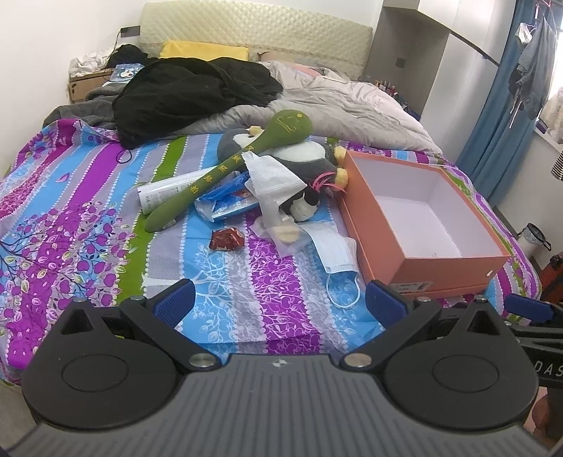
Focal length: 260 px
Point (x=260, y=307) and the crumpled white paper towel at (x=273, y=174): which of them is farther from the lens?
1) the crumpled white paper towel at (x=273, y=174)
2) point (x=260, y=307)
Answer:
1) the crumpled white paper towel at (x=273, y=174)
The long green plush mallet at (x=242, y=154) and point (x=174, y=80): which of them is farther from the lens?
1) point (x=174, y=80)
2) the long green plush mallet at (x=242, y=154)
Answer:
1) point (x=174, y=80)
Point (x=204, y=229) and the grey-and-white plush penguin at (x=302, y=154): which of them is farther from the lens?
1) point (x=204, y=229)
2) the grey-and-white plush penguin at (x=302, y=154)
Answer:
2) the grey-and-white plush penguin at (x=302, y=154)
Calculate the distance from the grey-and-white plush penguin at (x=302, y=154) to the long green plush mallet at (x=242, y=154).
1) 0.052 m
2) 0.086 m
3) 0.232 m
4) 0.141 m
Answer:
4) 0.141 m
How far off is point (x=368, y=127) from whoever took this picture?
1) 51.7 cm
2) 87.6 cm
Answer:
2) 87.6 cm
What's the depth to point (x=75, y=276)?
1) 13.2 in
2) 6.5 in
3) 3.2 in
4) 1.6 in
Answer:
1) 13.2 in
